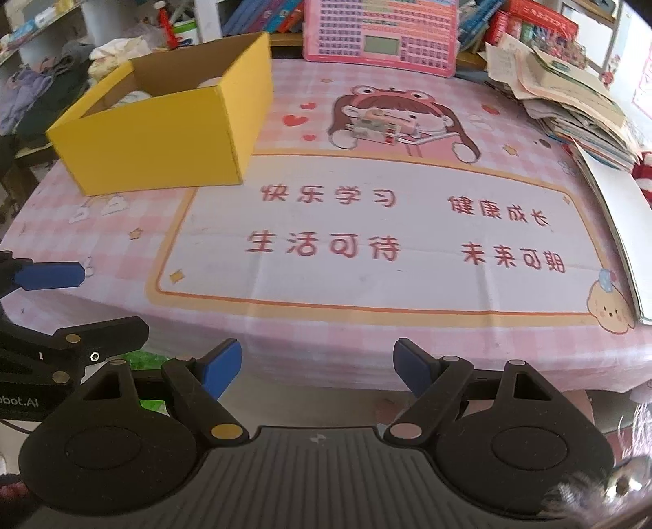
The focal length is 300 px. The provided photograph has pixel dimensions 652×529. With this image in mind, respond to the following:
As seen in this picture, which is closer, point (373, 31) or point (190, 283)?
point (190, 283)

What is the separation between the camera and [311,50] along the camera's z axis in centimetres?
50.0

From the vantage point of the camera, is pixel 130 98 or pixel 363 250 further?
pixel 130 98

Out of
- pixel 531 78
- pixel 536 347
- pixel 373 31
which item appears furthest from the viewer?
pixel 373 31

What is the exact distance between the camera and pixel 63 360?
0.082m

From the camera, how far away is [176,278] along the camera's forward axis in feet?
0.822

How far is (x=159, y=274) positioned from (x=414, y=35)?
0.620 metres

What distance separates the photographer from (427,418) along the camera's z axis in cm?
6.0

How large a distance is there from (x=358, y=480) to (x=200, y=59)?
49.7 centimetres

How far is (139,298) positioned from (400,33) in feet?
2.089

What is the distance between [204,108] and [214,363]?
223mm

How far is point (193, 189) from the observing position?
311 millimetres

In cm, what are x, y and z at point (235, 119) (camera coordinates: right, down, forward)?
(-7.6, -14.6, 26.0)

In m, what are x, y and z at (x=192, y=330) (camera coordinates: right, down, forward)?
(-0.099, 0.048, 0.233)

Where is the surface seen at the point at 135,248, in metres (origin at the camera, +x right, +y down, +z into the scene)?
(-0.180, -0.024, 0.270)

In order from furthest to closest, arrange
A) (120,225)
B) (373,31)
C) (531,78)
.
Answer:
(373,31), (531,78), (120,225)

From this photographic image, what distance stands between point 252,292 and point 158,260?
0.103 meters

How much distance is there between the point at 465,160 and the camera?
334mm

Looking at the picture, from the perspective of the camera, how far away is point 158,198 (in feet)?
1.006

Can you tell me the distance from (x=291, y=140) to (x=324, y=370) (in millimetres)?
269

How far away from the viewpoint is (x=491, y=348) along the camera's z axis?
210 mm

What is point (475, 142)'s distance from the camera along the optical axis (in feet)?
1.183
